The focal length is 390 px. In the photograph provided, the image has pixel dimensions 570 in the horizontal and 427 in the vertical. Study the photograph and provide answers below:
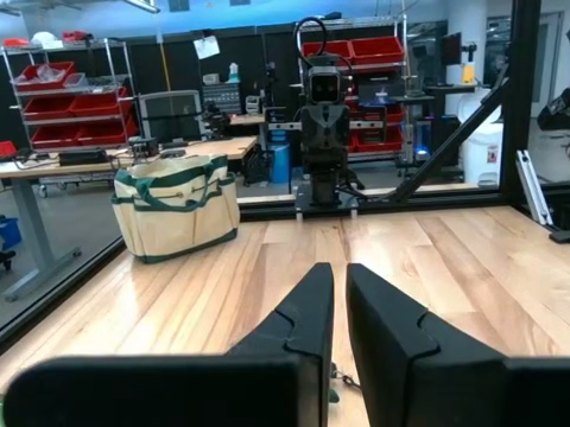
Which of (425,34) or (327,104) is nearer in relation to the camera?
(327,104)

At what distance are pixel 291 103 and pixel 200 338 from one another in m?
4.327

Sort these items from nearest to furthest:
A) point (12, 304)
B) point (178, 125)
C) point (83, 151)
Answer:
point (83, 151)
point (12, 304)
point (178, 125)

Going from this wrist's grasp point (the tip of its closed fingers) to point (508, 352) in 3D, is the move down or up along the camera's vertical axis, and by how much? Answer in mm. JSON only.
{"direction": "down", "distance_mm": 110}

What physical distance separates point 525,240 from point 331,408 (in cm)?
44.2

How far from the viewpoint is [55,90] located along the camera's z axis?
14.482 ft

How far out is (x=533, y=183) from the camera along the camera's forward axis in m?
0.661

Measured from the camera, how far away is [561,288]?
435 millimetres

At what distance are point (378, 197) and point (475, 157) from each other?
327.5cm

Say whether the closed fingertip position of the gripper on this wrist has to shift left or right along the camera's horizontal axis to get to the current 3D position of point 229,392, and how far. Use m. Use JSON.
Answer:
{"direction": "left", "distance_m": 0.021}

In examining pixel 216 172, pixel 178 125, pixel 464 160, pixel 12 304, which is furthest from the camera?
pixel 464 160

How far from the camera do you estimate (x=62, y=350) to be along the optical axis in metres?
0.427

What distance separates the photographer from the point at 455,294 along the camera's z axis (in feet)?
1.466

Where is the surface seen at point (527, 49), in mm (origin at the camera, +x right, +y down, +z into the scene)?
(416, -282, 632)

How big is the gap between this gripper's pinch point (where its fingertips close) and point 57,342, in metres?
0.449

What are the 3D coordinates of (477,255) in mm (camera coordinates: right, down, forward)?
(277, 60, 535)

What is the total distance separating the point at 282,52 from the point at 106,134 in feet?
7.368

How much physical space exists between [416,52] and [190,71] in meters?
2.610

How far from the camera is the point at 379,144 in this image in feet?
14.182

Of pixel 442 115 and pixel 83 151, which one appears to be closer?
pixel 83 151

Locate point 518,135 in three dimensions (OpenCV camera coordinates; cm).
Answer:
(42.8, -14.3, 67.9)

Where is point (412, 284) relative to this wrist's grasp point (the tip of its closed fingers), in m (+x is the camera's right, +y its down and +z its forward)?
(0.147, 0.070, 0.373)

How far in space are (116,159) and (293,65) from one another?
2.943m

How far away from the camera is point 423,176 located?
724 millimetres

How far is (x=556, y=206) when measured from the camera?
2.297 feet

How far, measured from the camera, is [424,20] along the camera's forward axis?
14.373 ft

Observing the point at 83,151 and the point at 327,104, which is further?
the point at 83,151
